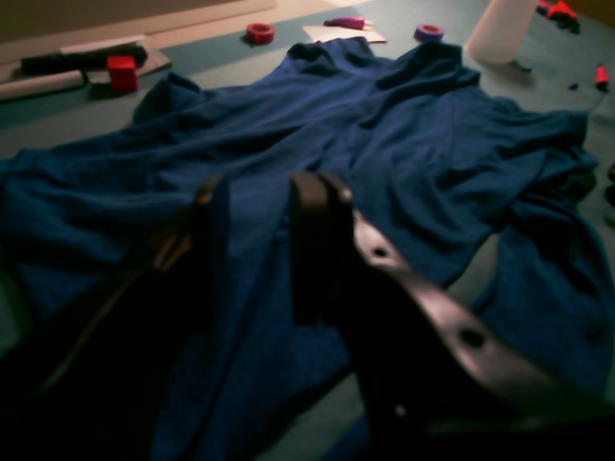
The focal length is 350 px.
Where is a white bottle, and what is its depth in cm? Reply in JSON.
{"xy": [493, 43], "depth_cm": 59.1}
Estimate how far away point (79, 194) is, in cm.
29.3
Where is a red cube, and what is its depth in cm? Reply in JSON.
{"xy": [120, 63], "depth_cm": 42.2}
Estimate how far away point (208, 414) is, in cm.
20.8
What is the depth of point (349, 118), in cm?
40.8
